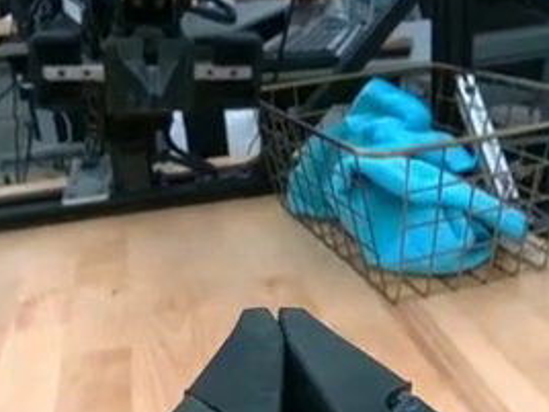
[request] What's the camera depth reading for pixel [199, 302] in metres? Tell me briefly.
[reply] 0.52m, roughly.
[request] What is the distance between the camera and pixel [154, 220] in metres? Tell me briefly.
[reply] The camera is 0.70m from pixel [154, 220].
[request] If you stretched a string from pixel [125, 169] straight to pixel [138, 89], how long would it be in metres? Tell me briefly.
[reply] About 0.21m, straight-line.
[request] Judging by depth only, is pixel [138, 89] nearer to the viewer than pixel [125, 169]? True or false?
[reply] True
